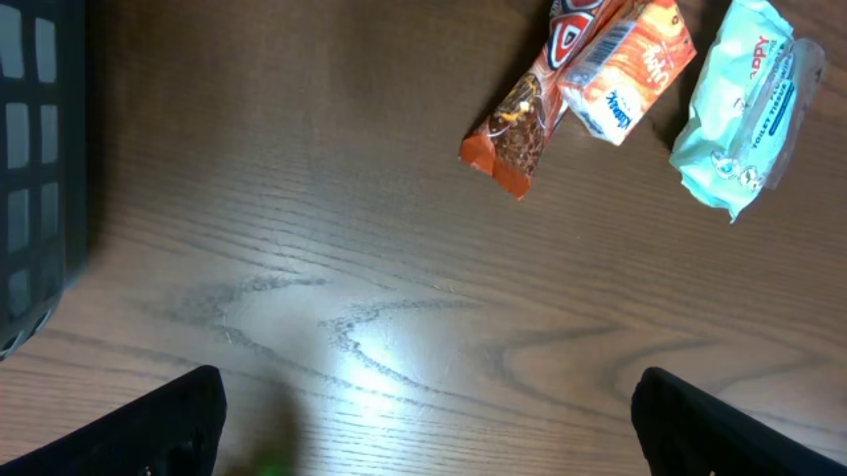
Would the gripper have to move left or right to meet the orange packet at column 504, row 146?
right
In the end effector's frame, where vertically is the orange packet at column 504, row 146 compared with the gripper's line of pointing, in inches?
up by 0.4 in
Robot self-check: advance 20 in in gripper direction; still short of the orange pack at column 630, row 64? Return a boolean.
false
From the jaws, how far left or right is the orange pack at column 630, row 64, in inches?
right by 4.4 in
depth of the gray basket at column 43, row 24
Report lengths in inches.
around 7.6 in
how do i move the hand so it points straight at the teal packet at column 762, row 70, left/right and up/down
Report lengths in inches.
right by 7.8 in, then up by 2.0 in
